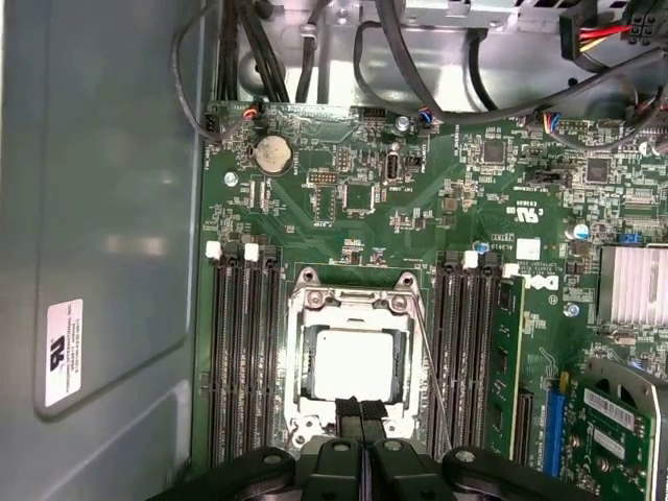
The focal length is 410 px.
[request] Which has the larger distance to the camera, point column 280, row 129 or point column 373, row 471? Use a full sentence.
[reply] Comparing point column 373, row 471 and point column 280, row 129, the more distant object is point column 280, row 129.
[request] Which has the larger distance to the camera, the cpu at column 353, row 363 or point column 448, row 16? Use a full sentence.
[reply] Comparing point column 448, row 16 and the cpu at column 353, row 363, the more distant object is the cpu at column 353, row 363.
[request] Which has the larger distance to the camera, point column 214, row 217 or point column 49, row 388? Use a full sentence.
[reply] Comparing point column 49, row 388 and point column 214, row 217, the more distant object is point column 214, row 217.
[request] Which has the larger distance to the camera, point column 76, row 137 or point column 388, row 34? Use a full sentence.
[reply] Comparing point column 388, row 34 and point column 76, row 137, the more distant object is point column 388, row 34.
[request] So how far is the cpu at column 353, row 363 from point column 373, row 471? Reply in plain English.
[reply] Straight-line distance, the cpu at column 353, row 363 to point column 373, row 471: 11.8 cm.
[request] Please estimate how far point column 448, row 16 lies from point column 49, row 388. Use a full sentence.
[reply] The actual distance between point column 448, row 16 and point column 49, row 388 is close to 18.4 cm.
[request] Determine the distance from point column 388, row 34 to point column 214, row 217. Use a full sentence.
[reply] Point column 214, row 217 lies at a distance from point column 388, row 34 of about 13.2 cm.
